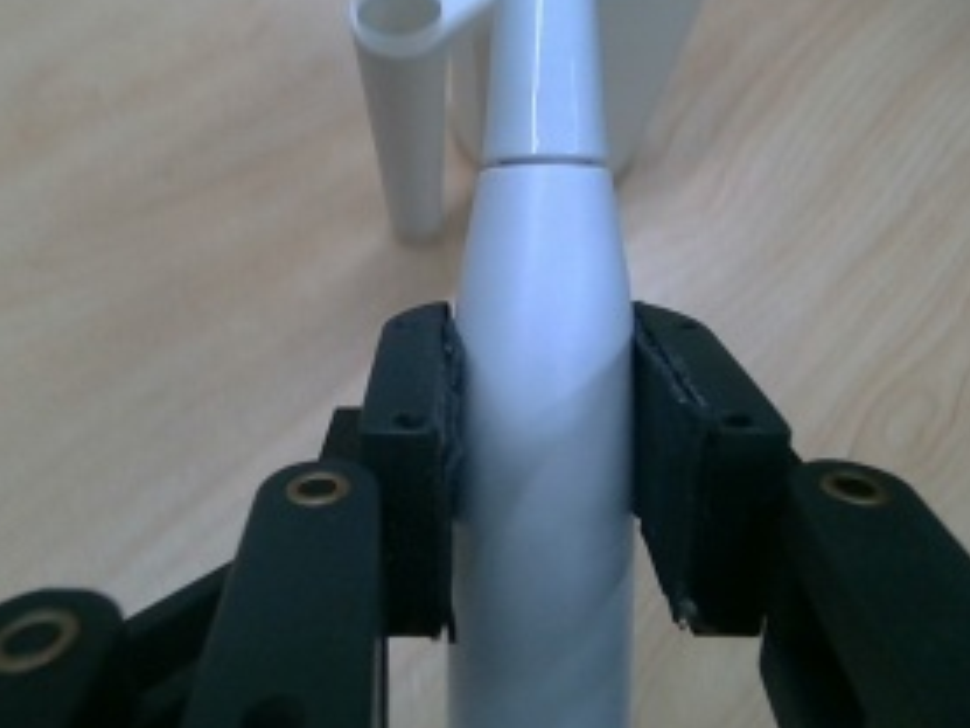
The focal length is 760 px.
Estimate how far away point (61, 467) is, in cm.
22.7
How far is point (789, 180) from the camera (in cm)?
27.5
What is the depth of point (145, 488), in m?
0.225
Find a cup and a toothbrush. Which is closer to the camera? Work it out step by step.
Cup: pixel (418, 5), depth ≈ 16.9 cm
Toothbrush: pixel (544, 526), depth ≈ 9.0 cm
Compare the depths: 9.0 < 16.9
Closer to the camera: toothbrush
